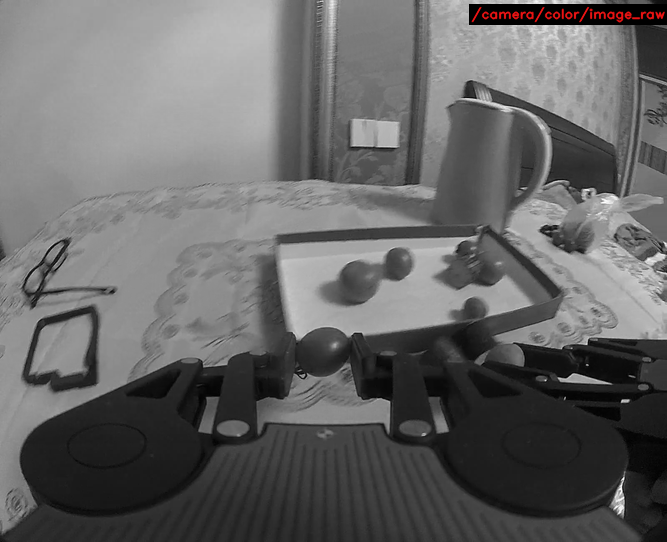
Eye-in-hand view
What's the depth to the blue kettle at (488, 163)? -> 43.0 cm.
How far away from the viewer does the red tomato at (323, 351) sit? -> 13.2 cm.
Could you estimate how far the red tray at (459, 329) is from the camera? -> 24.7 cm.
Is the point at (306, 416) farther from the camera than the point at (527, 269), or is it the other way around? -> The point at (527, 269).
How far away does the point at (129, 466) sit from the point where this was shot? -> 4.2 cm.
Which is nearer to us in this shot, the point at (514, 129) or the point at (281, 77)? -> The point at (514, 129).
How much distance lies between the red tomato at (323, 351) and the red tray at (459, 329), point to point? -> 16.4 cm.
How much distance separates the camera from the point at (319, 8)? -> 67.1 cm.
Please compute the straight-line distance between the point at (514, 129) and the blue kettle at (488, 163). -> 8.0 cm.
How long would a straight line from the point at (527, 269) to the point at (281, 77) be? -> 86.2 cm.
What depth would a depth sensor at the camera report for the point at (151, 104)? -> 74.0 cm.
